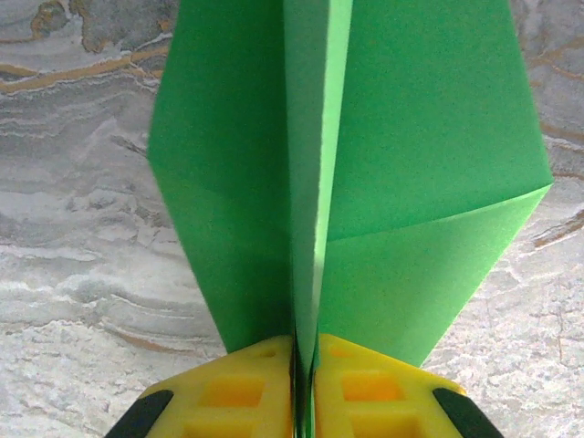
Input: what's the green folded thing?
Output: it looks like a folded paper plane.
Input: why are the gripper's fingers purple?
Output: they're not purple, they're yellow.
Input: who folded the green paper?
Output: i can't tell from the photo who folded it.
Input: Please report the distance between the lens and the paper plane near [411, 182].
Output: 75mm
